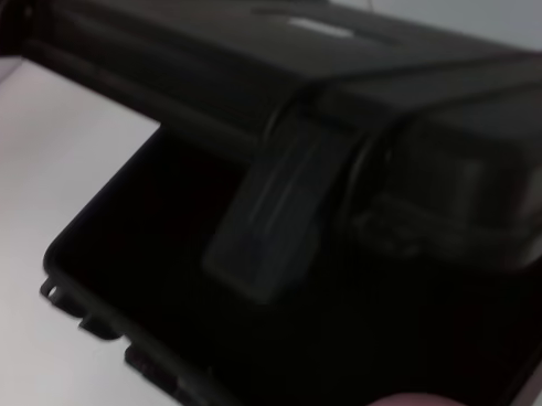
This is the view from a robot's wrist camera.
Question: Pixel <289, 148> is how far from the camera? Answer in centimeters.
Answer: From the viewpoint of this photo, pixel <289, 148> is 17.3 cm away.

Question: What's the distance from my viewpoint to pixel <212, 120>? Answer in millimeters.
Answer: Along the camera's viewing axis, pixel <212, 120> is 199 mm out.

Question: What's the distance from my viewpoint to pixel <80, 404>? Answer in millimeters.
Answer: The depth of pixel <80, 404> is 439 mm.

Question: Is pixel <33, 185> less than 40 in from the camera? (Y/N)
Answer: Y

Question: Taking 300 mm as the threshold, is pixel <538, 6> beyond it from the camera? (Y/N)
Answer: Y

